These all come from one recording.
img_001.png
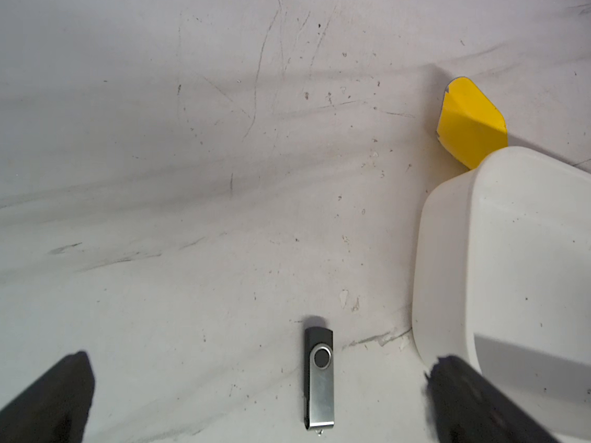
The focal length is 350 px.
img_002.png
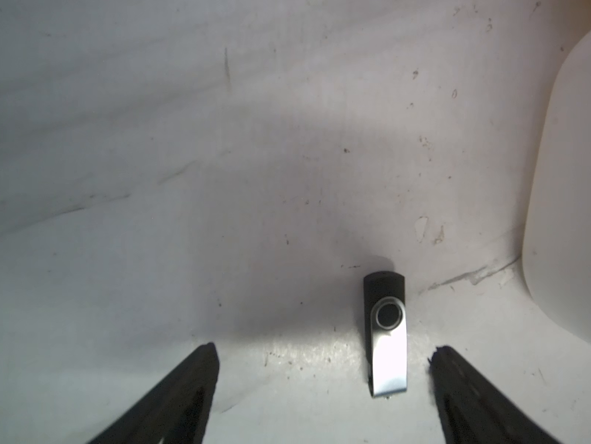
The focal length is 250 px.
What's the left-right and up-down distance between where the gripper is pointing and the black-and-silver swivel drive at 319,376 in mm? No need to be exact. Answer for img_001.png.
Shift 33 mm to the right and 120 mm down.
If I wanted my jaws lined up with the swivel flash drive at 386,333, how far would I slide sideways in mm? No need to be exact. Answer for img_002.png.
26 mm to the right, more or less.
